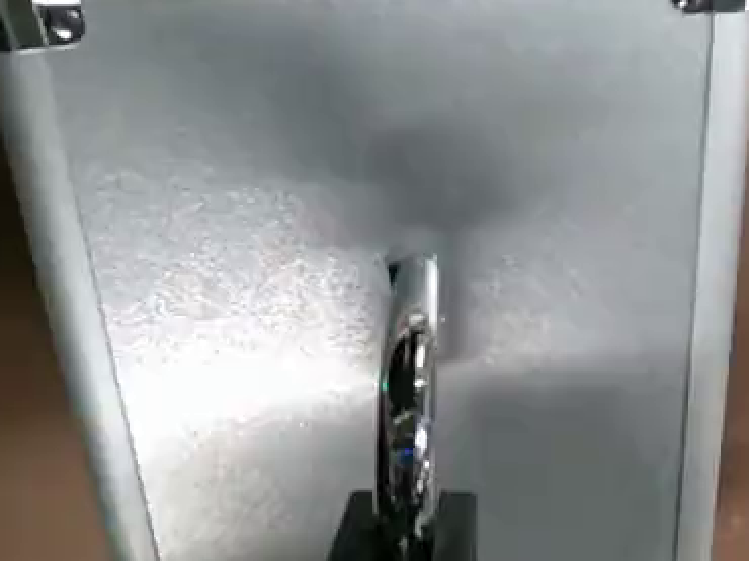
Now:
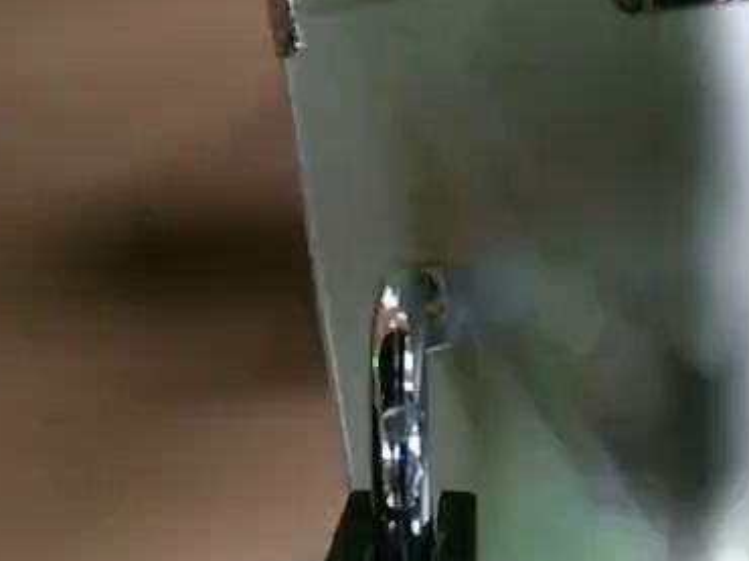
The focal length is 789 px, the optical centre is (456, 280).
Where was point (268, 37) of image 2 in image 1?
out of view
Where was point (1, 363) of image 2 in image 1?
out of view
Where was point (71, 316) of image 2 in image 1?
out of view
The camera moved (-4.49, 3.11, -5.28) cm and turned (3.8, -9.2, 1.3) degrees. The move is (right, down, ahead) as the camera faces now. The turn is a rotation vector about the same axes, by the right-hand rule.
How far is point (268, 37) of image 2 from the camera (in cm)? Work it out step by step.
Same point in image 1: out of view, so can't triangulate
Depth by eye ≈ 35.5 cm
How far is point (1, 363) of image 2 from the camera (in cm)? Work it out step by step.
Same point in image 1: out of view, so can't triangulate
Depth by eye ≈ 39.6 cm
